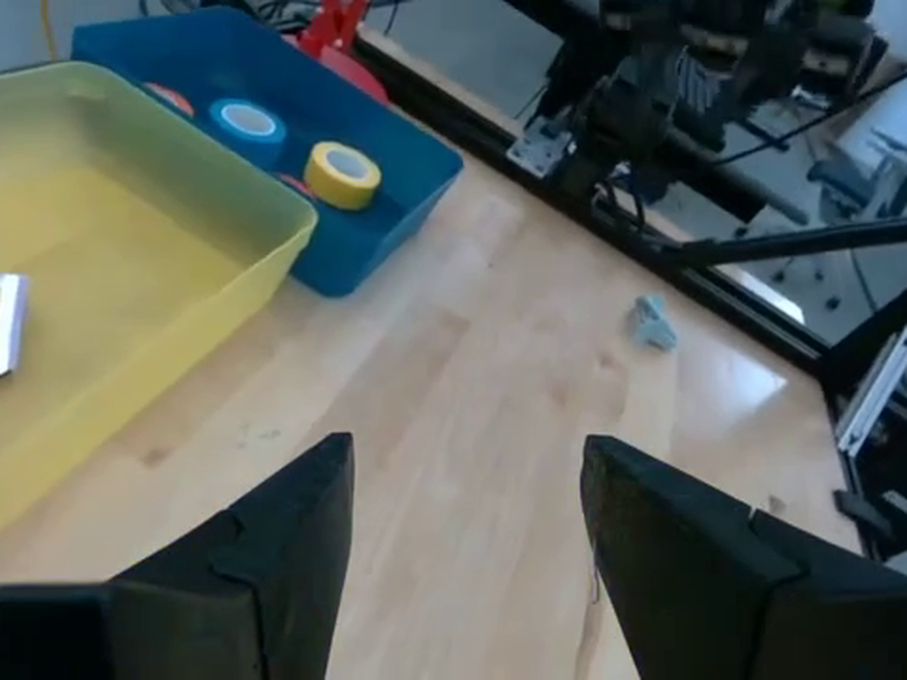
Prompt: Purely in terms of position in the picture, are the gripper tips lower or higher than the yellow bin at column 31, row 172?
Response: The gripper tips are lower in the picture.

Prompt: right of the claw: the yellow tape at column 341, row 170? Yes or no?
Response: No.

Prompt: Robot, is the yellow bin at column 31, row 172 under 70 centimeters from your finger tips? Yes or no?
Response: Yes.

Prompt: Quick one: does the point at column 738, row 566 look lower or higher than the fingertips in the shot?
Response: The point at column 738, row 566 is lower in the shot.

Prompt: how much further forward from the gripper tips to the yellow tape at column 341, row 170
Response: 42.1 centimeters ahead.

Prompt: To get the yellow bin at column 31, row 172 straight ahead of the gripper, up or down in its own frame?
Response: It's up.

